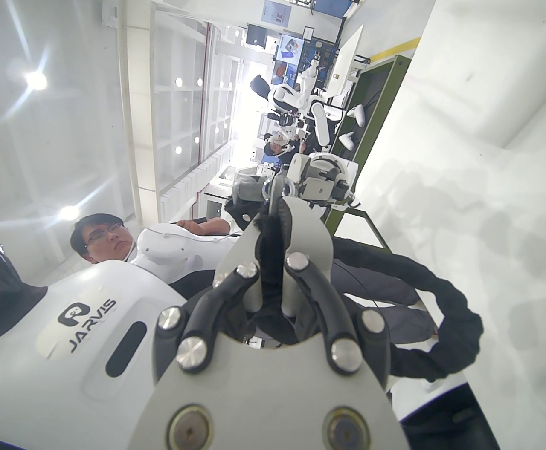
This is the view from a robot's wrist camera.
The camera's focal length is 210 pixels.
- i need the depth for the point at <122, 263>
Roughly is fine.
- About 0.36m.
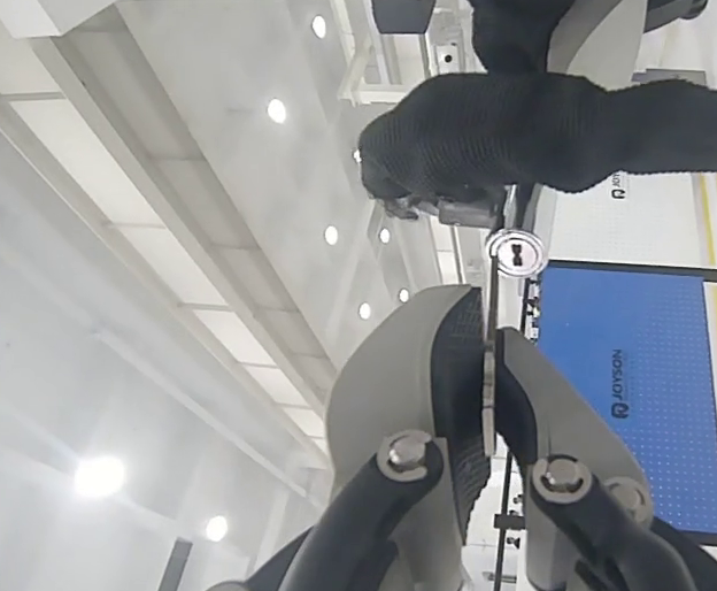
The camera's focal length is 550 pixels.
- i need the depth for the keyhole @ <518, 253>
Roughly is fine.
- About 0.15m.
